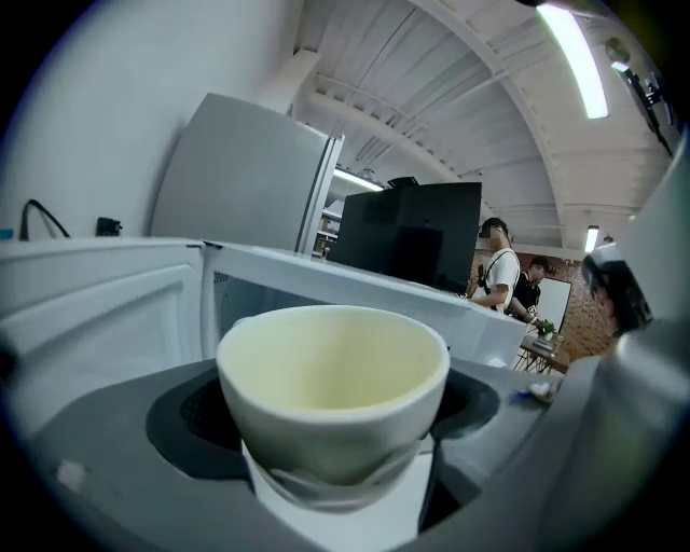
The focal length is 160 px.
**How far does the spot at pixel <284, 273> lie from the point of view of this shot? Use mm. A rough figure will do. Say it as you would aloud.**
one hundred fifty-eight millimetres

**For this image, determine the depth of the microwave at pixel <356, 284>. Use mm. A rough figure will do. Say it as you would aloud.**
one hundred fifty-nine millimetres

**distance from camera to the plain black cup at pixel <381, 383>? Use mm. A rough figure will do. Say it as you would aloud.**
plain black cup not found

**whats closer to the camera the spot at pixel <359, 139> or the spot at pixel <419, 205>**
the spot at pixel <419, 205>

